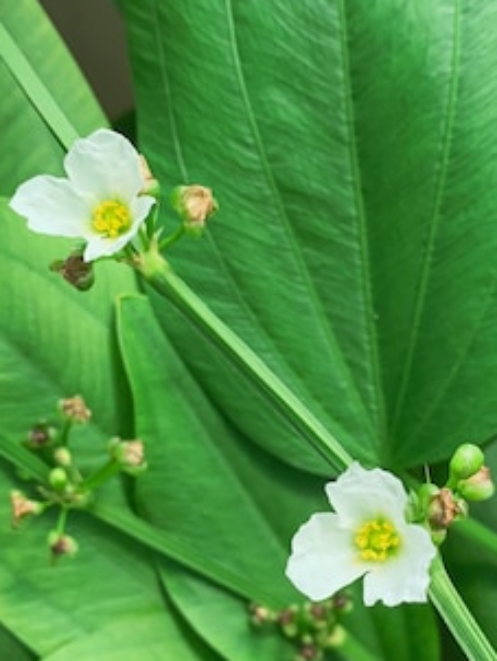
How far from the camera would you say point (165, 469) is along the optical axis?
15.2 inches

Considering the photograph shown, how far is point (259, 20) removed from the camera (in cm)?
37

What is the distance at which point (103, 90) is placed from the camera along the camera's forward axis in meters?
0.70

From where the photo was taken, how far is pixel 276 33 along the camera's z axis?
1.20 ft

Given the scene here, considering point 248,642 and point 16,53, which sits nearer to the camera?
point 16,53

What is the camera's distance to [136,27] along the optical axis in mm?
383

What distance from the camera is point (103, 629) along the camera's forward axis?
39cm

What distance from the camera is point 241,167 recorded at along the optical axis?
38 cm

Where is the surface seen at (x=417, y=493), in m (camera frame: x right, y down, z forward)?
(0.03, 0.03, 0.28)

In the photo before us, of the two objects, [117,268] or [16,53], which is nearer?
[16,53]

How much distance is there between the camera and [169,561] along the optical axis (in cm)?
39

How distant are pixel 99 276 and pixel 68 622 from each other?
0.10 m

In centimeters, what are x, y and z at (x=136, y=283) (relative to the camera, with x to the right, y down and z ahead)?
(-3, -1, 40)

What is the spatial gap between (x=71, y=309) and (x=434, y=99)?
116 mm

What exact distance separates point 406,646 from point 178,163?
0.16 m

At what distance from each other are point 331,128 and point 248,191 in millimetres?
28

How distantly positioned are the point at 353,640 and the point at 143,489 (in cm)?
8

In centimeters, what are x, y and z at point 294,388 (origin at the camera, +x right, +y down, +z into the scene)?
(1, 2, 39)

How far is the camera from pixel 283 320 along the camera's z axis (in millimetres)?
383

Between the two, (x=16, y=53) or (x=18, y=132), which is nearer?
(x=16, y=53)

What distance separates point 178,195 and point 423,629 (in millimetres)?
171
